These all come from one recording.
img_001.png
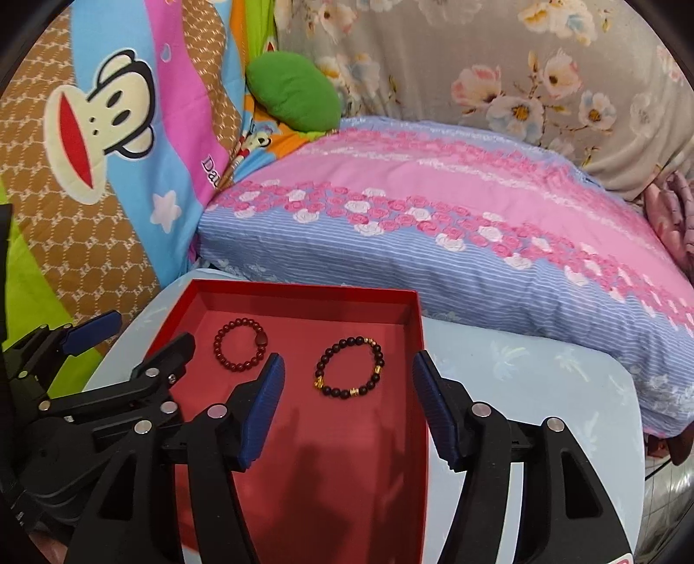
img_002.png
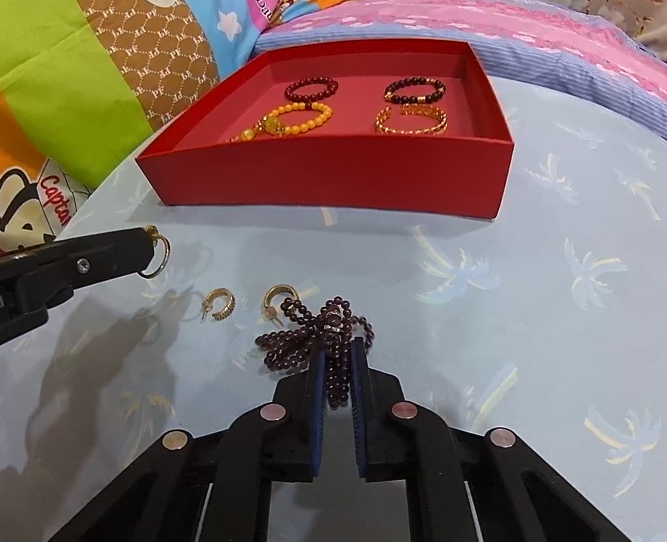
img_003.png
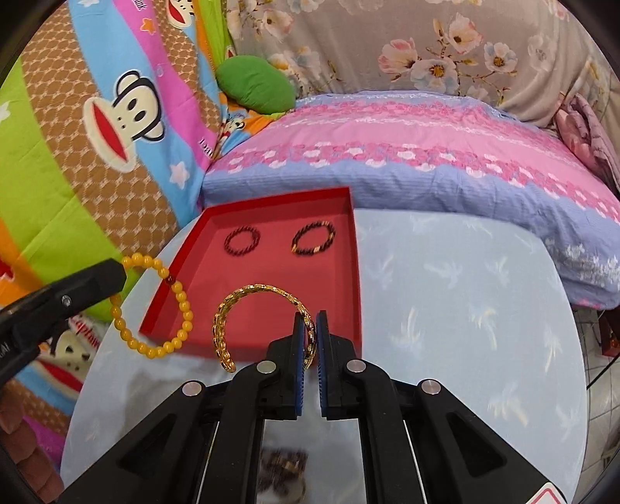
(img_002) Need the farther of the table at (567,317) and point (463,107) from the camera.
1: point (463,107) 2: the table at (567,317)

1

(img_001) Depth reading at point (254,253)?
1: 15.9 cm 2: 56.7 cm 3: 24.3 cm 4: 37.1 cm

4

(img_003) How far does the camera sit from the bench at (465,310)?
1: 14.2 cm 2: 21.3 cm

2

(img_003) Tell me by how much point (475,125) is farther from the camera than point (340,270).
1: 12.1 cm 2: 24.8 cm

2

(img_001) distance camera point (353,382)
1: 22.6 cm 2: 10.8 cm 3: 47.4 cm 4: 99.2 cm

1

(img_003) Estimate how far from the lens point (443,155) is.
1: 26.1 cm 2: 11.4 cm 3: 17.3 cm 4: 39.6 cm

4

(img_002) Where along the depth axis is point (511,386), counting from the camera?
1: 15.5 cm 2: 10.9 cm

2

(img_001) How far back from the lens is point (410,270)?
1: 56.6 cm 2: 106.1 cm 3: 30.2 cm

3

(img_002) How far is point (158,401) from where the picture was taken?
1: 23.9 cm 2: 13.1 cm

2

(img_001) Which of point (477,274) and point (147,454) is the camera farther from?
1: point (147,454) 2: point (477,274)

2

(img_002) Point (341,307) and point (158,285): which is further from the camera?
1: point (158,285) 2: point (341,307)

1

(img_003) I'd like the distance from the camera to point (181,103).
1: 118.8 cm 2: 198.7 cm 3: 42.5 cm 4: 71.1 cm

3

